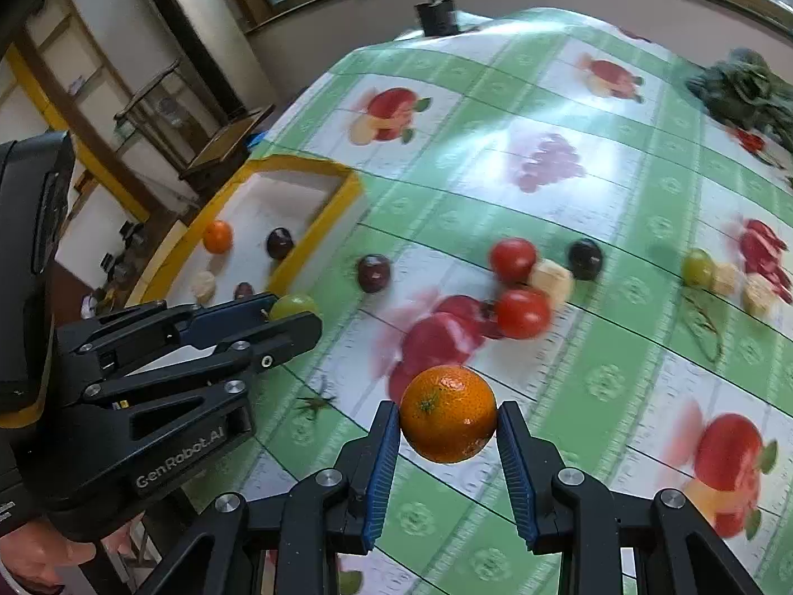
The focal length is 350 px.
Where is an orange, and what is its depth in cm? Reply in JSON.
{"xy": [446, 412], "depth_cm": 10.9}
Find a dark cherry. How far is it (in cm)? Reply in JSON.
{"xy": [375, 272], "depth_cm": 23.9}
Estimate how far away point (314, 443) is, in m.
0.213
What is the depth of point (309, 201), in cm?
31.4
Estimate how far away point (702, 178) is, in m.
0.237
